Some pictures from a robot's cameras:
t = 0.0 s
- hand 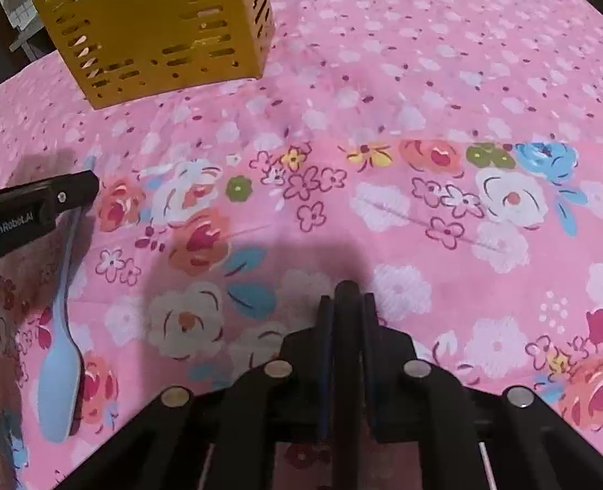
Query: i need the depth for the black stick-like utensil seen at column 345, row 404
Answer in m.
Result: 0.100 metres
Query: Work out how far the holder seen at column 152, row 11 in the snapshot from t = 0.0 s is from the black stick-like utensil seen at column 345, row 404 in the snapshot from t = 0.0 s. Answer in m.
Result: 0.226 metres
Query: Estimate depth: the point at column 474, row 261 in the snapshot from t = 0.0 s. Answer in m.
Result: 0.125 metres
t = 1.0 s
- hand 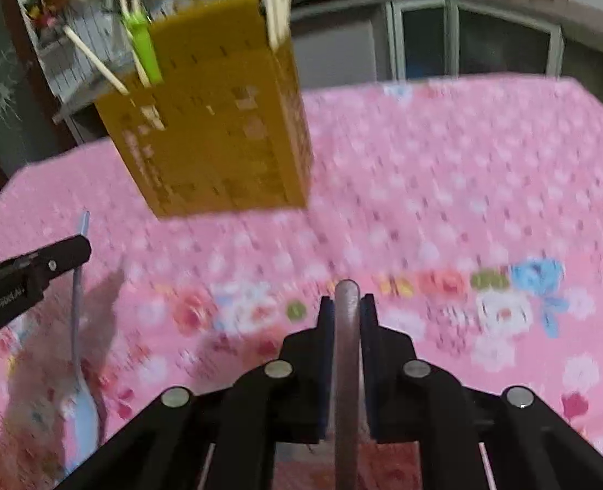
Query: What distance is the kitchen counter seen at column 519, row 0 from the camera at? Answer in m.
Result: 0.780 metres
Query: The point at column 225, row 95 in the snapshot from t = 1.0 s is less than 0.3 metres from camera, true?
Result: Yes
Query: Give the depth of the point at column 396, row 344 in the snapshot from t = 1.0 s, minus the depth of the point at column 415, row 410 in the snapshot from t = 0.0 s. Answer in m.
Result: 0.025 metres
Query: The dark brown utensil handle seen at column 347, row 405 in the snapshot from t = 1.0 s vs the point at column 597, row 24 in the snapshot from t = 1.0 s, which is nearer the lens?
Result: The dark brown utensil handle seen at column 347, row 405 in the snapshot from t = 1.0 s
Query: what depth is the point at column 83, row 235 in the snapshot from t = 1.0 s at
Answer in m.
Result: 0.200 metres
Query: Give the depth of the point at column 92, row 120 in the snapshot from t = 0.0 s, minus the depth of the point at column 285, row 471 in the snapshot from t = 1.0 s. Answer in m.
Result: 0.065 metres
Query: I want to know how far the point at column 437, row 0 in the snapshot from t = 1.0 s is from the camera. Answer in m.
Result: 1.008 metres
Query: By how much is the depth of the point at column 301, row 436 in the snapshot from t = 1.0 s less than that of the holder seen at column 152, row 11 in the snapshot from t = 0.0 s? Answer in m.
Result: 0.082 metres
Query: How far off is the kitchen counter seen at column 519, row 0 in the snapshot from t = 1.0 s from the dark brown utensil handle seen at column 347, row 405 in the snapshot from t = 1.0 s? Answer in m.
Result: 1.374 metres
